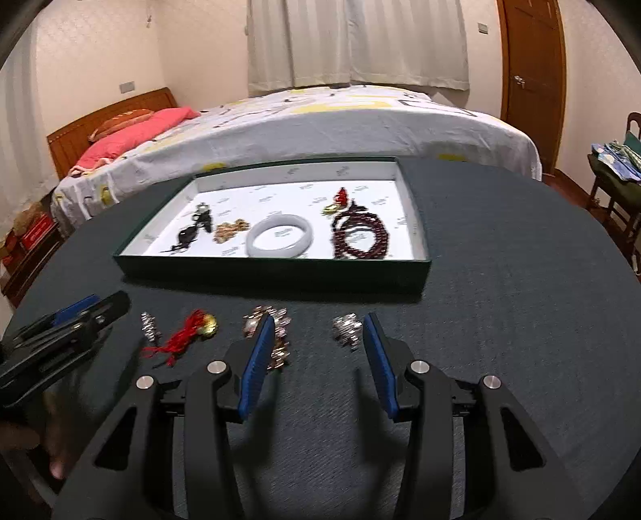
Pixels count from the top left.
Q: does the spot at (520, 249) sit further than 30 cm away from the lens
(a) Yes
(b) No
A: (b)
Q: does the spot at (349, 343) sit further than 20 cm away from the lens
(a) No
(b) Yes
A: (a)
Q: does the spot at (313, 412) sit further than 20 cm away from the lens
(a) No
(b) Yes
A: (a)
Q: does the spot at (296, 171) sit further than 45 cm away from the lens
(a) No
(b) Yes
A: (a)
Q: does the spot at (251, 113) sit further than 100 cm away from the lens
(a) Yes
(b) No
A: (b)
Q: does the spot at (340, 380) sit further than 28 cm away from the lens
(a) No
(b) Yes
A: (a)
